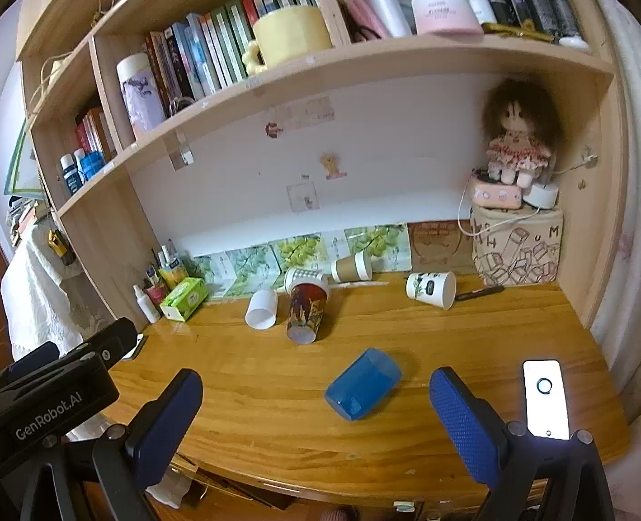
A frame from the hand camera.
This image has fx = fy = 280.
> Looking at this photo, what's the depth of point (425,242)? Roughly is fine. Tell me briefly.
In camera coordinates, point (425,242) has a depth of 639 mm.
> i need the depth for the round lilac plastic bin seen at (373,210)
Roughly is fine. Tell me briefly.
I don't see the round lilac plastic bin anywhere in the frame.
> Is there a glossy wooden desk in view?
Yes
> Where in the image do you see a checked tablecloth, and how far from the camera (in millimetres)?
I can't see the checked tablecloth here.
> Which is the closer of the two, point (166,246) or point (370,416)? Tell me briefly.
Between point (166,246) and point (370,416), the one that comes first in depth is point (370,416).
